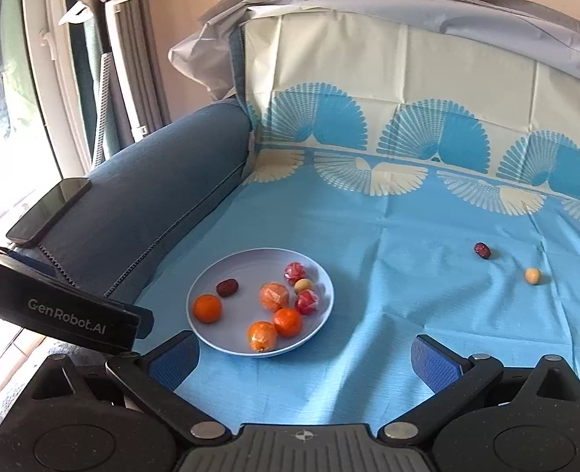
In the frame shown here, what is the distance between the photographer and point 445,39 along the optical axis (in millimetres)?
584

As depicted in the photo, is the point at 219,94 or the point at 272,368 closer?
the point at 272,368

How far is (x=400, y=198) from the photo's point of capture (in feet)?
2.109

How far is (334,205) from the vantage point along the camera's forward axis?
2.113 ft

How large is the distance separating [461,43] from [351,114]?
32.4 centimetres

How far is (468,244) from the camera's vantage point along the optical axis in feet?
1.663

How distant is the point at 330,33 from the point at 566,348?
780mm

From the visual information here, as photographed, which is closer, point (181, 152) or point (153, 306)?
point (153, 306)

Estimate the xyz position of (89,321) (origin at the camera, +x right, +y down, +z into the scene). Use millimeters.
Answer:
(-89, 36, 122)

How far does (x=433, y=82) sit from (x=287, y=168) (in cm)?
41.0

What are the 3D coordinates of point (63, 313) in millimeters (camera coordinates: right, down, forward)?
(-96, 30, 111)

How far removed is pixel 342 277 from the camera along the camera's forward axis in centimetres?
48.1

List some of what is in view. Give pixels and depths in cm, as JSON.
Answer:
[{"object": "cloth", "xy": [418, 315], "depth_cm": 39.6}, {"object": "loose small yellow fruit", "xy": [532, 276], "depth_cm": 41.1}, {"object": "pale blue plate", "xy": [208, 280], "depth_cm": 46.9}, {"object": "blue armrest", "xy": [155, 193], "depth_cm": 52.3}, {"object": "black phone", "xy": [48, 210], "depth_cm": 38.9}, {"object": "loose red date", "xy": [482, 250], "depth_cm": 47.4}]

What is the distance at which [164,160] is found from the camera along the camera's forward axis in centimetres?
56.5

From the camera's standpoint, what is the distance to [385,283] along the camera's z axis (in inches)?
17.88

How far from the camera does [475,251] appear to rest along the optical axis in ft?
1.591

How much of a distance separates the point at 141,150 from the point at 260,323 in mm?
406

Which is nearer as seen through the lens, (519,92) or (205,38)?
(519,92)
